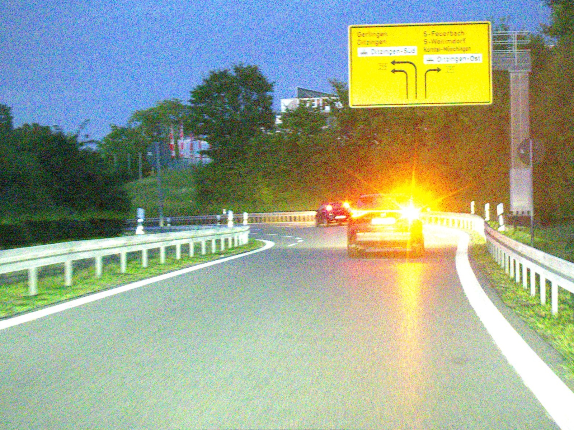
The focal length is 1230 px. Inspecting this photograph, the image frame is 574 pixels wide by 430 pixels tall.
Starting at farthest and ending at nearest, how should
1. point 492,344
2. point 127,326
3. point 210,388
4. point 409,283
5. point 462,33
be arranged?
point 462,33
point 409,283
point 127,326
point 492,344
point 210,388

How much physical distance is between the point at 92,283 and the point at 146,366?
9509 millimetres

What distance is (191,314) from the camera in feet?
50.3

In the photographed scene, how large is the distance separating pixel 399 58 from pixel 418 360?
42042 mm

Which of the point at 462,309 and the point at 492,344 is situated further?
the point at 462,309

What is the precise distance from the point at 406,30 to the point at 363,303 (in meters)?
36.8

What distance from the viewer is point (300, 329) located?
44.3 feet

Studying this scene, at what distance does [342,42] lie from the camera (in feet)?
172

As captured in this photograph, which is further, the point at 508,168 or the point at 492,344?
the point at 508,168

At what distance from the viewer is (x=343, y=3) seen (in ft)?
171

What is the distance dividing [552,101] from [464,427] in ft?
177

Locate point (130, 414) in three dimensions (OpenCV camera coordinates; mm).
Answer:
(-1061, 1348, 8351)

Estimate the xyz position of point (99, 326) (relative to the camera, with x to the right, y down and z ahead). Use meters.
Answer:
(-2.13, 1.26, 13.97)

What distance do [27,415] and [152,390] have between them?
133 centimetres

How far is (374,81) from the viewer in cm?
5235

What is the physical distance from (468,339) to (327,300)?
189 inches

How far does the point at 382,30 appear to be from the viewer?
52371 mm

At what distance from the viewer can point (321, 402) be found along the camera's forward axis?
28.9ft

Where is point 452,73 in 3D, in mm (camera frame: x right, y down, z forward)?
(7026, -5965, 52096)

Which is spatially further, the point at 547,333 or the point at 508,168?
the point at 508,168

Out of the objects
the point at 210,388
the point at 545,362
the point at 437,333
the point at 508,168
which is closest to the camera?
the point at 210,388

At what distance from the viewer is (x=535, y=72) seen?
2052 inches

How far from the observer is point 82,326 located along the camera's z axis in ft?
45.9
